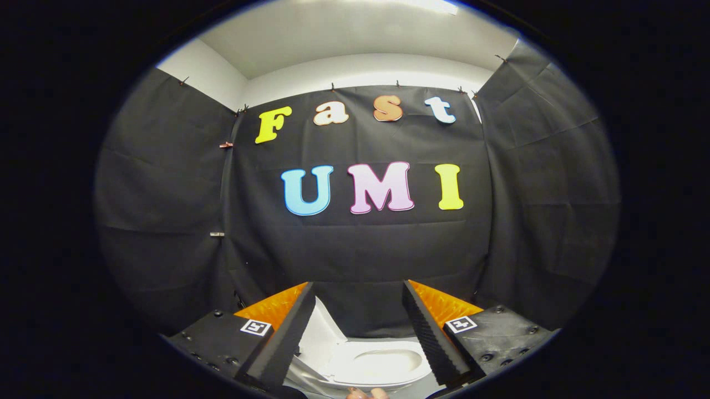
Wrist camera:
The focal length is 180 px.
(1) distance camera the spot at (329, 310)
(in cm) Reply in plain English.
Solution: Seen from the camera, the spot at (329, 310) lies at a depth of 93.5 centimeters.
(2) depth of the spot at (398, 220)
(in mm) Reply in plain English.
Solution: In this image, the depth of the spot at (398, 220) is roughly 969 millimeters.
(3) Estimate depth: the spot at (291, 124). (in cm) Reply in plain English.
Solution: The spot at (291, 124) sits 116.8 centimeters from the camera.
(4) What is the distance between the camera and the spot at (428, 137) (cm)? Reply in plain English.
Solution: In camera coordinates, the spot at (428, 137) has a depth of 106.9 centimeters.
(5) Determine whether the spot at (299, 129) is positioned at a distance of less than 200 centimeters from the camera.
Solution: yes
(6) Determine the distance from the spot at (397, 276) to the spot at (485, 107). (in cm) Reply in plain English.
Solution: Measured point to point, the spot at (397, 276) and the spot at (485, 107) are 159.1 centimeters apart.
